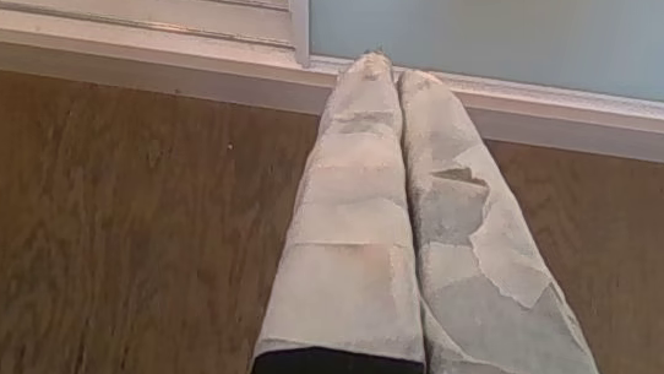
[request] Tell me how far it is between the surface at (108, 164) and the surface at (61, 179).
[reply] About 46mm.
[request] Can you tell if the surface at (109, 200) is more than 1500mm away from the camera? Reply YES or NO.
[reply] NO
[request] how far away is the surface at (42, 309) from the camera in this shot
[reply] I'd estimate 713mm.
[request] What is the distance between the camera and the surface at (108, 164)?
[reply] About 766mm from the camera.
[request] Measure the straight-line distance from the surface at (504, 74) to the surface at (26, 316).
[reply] Straight line: 478mm.
